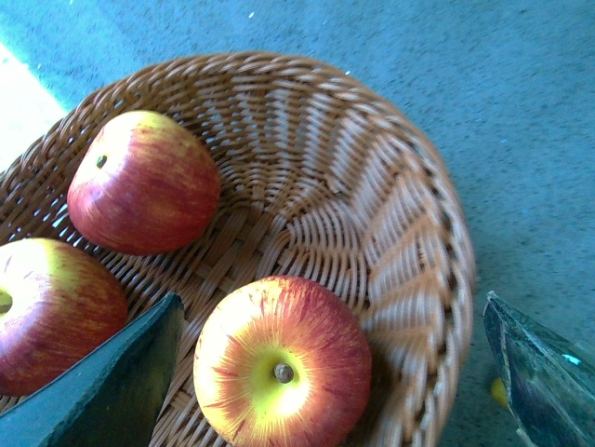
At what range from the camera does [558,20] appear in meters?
0.31

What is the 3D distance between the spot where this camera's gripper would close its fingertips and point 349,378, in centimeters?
4.8

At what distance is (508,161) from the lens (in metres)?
0.26

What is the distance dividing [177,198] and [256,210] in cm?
6.4

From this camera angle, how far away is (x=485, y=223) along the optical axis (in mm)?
241

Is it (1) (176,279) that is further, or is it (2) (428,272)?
(1) (176,279)

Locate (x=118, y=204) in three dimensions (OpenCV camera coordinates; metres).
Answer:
(-0.082, -0.011, 0.170)

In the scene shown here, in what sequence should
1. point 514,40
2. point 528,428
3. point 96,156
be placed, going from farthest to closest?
point 514,40 → point 96,156 → point 528,428

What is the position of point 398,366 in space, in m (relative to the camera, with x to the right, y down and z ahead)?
(0.043, 0.059, 0.156)

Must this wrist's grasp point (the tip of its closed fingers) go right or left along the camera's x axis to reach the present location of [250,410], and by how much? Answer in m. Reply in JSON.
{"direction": "left", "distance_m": 0.025}

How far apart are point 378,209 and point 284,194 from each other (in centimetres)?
6.3

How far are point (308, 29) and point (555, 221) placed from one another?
0.24m

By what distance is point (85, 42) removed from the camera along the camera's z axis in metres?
0.33

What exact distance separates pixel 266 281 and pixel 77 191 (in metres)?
0.11

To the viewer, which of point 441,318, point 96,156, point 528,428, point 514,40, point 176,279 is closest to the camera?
point 528,428

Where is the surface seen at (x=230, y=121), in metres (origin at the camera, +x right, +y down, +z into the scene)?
(-0.042, -0.068, 0.236)

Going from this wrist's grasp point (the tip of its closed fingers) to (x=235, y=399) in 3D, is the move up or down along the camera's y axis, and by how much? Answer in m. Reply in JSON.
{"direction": "down", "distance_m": 0.040}

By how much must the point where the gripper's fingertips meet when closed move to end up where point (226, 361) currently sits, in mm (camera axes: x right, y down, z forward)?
(-35, 28, 34)

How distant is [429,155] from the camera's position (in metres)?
0.18

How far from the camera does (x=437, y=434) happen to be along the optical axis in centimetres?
13.3

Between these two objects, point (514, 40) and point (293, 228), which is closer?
point (293, 228)

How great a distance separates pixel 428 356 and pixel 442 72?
0.772ft

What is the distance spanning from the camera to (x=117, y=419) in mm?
70

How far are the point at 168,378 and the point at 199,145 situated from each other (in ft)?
0.44

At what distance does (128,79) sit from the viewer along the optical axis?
216 millimetres

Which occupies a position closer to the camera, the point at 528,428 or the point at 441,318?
the point at 528,428

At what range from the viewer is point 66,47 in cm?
33.0
